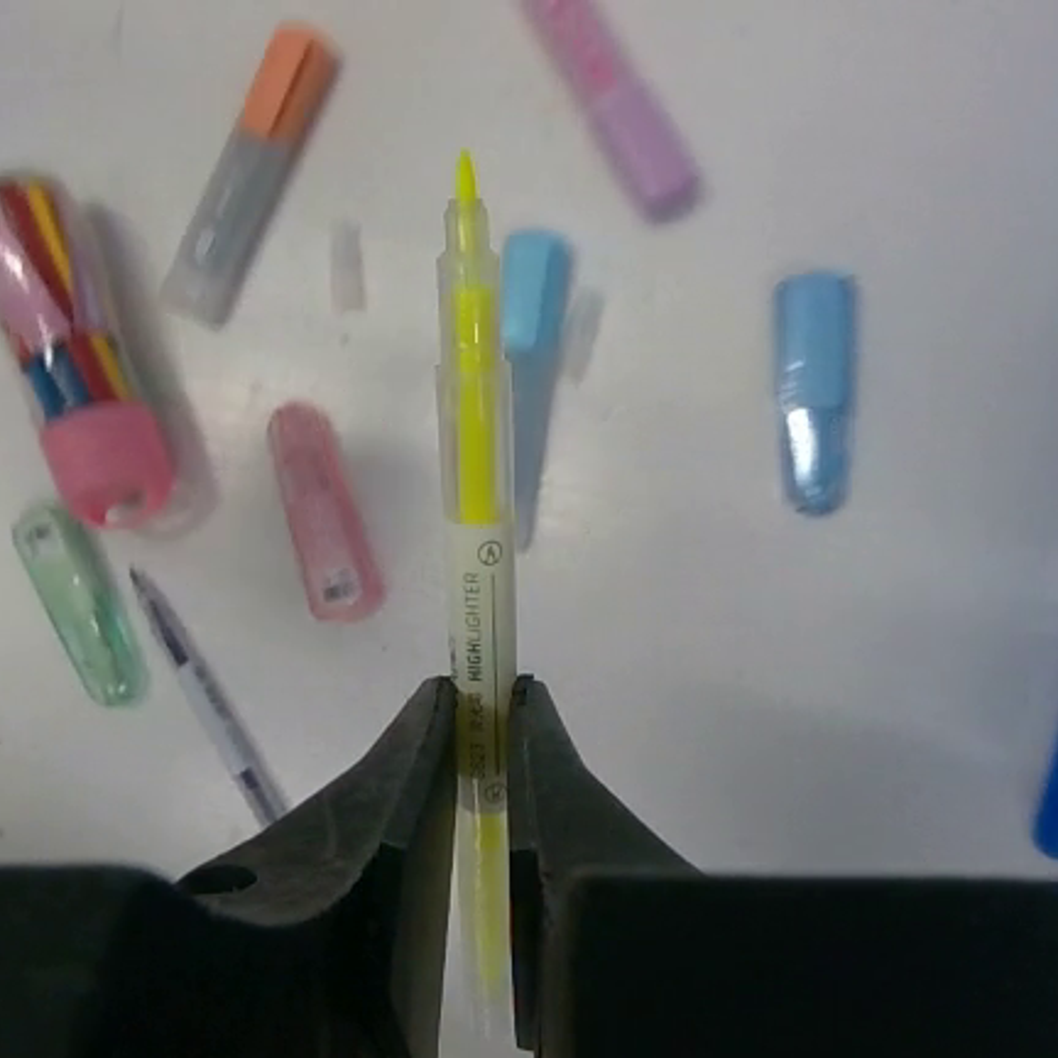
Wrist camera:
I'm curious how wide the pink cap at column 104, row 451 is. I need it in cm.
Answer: Around 4.1 centimeters across.
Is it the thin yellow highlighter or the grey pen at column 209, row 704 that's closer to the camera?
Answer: The thin yellow highlighter is nearer the lens.
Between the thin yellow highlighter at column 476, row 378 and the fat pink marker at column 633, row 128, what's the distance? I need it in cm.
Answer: That's roughly 26.0 centimeters.
